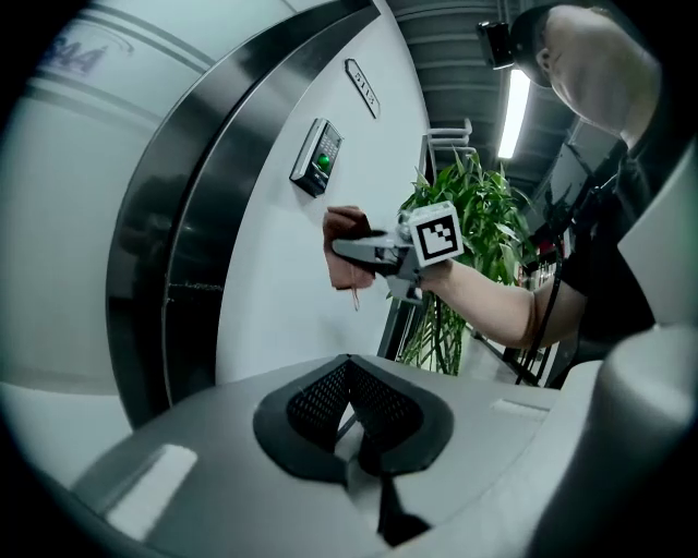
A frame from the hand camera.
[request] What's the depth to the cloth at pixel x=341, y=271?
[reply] approximately 26.4 centimetres
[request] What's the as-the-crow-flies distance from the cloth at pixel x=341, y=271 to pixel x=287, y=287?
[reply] approximately 16.8 centimetres
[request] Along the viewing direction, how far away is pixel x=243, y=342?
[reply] approximately 29.1 centimetres
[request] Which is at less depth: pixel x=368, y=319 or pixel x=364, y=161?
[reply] pixel x=364, y=161
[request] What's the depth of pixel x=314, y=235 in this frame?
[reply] approximately 40.4 centimetres
